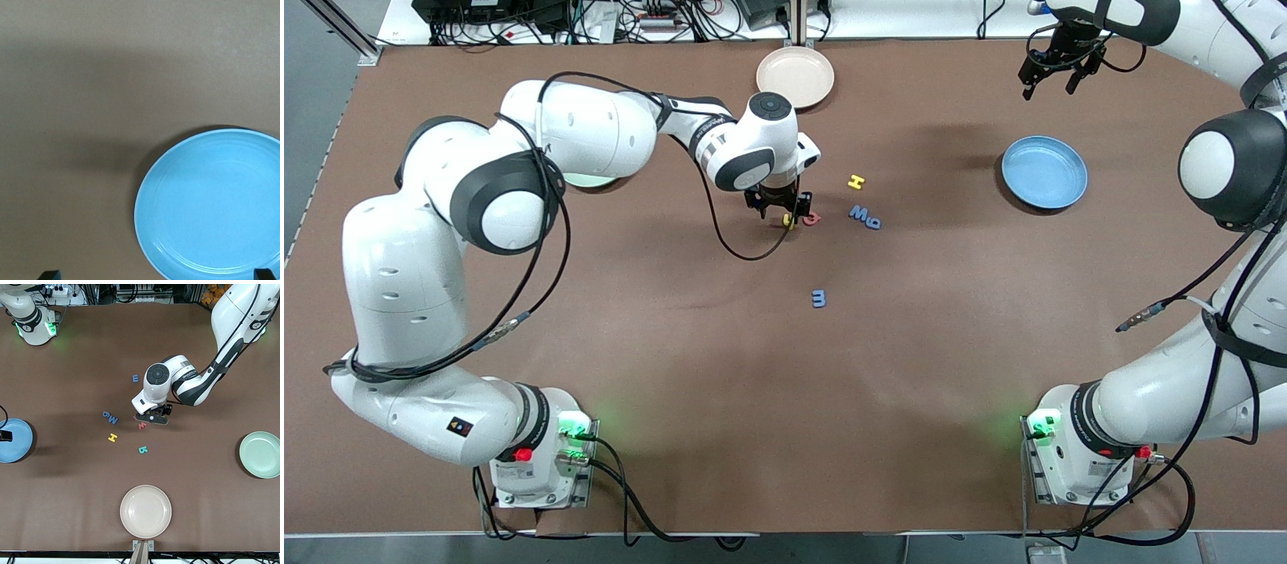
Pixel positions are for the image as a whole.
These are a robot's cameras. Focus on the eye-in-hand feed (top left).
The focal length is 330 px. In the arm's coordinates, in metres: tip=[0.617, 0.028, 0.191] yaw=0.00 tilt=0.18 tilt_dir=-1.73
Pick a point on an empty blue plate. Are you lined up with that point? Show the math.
Empty blue plate: pixel (227, 208)
Going straight down, the gripper lands at: (172, 162)
Error right in the picture ≈ 0.060 m
Error up in the picture ≈ -0.056 m
Picture right, in the arm's axes = (cos(yaw), sin(yaw)) = (cos(0.00), sin(0.00)) = (1.000, 0.000)
Picture up, in the arm's axes = (-sin(yaw), cos(yaw)) = (0.000, 1.000)
Move = error right × picture right + error up × picture up = 0.060 × (1.000, 0.000) + (-0.056) × (0.000, 1.000) = (0.060, -0.056) m
New position = tip + move = (0.617, 0.028) + (0.060, -0.056) = (0.677, -0.028) m
Length of the move = √(0.060² + (-0.056)²) = 0.082 m
Lined up (within 0.02 m)? 0.082 ≥ 0.02, so no
